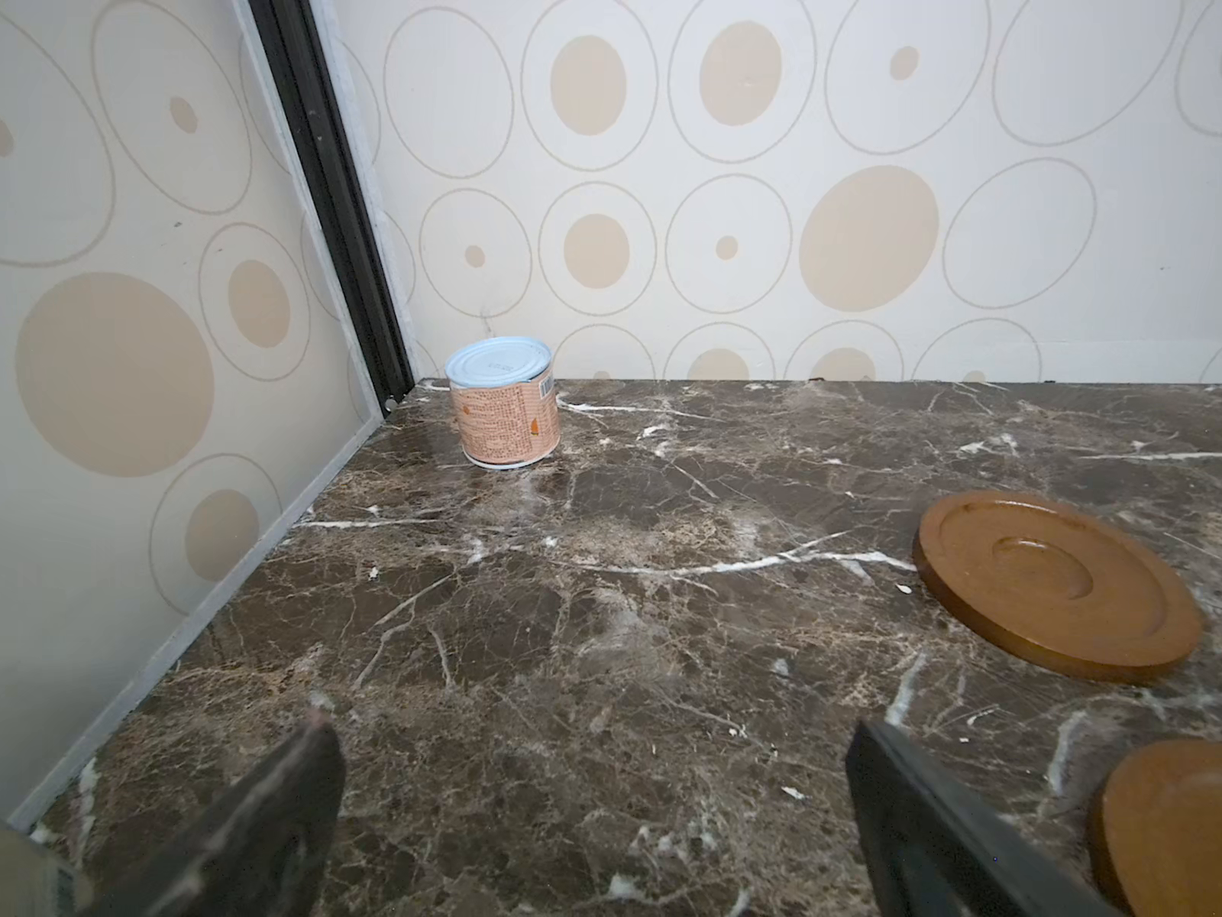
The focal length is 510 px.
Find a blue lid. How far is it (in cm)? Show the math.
Pixel: (499, 361)
Edge pixels: (446, 362), (549, 362)
Size in pixels = 549 - 446 = 103 px
Physical size ≈ 7.5 cm
Depth = focal length * physical size / size in pixels = 510 * 7.5 / 103 = 37.1 cm
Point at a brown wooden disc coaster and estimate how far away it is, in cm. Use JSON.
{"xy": [1039, 575], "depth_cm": 25.3}
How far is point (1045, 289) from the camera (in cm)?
42.0
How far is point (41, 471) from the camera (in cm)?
25.1
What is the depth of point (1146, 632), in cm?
22.1
